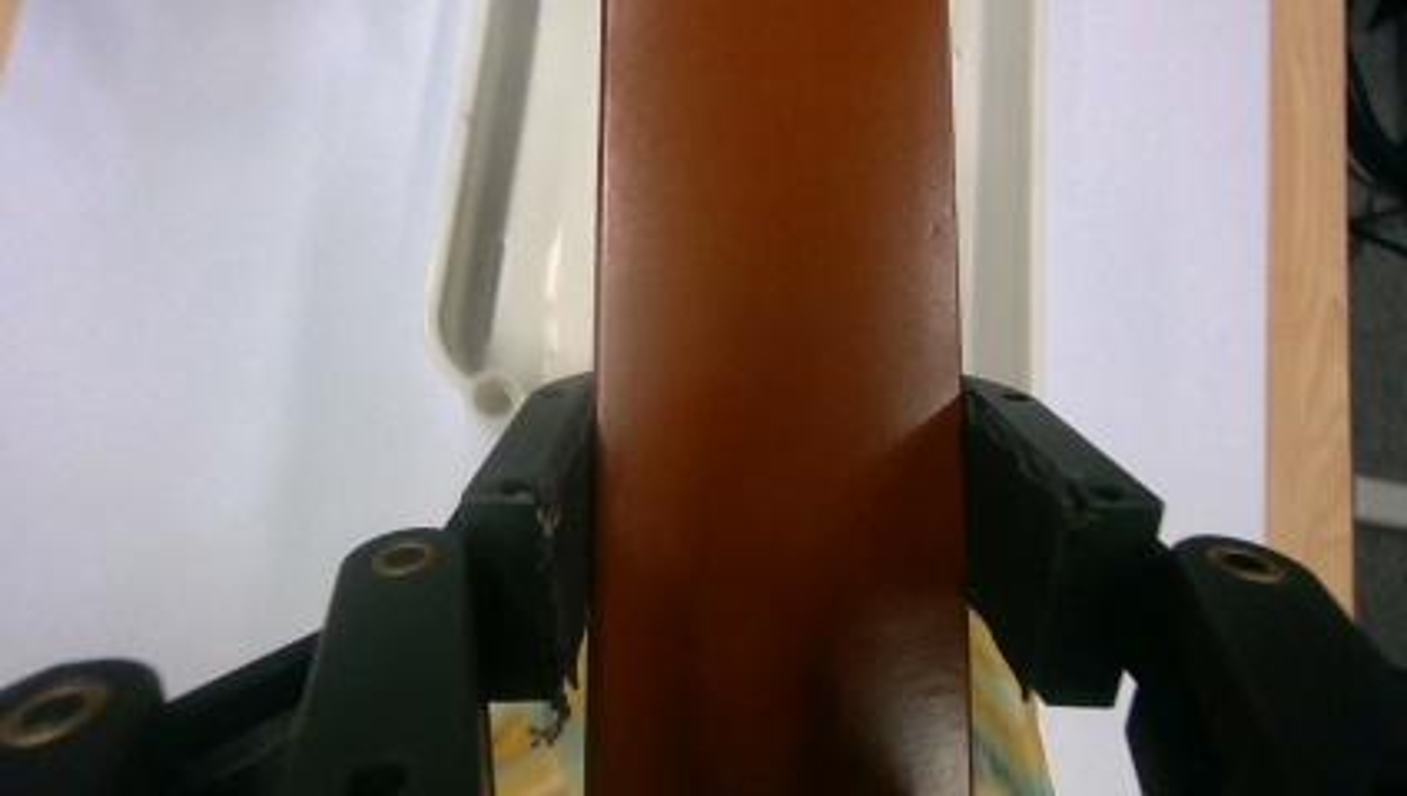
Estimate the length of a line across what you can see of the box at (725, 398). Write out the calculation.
Real size ≈ 4.1 cm
Endpoints: (598, 398), (960, 398)
Apparent size = 960 − 598 = 362 px
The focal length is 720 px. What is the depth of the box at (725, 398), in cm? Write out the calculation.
Depth = focal length × real size ÷ apparent size = 720 × 4.1 ÷ 362 = 8.2 cm
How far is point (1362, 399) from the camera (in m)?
1.173
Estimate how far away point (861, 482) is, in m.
0.081
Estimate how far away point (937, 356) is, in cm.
8.3
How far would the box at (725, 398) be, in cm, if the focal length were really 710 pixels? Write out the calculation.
Depth = focal length × real size ÷ apparent size = 710 × 4.1 ÷ 362 = 8.0 cm
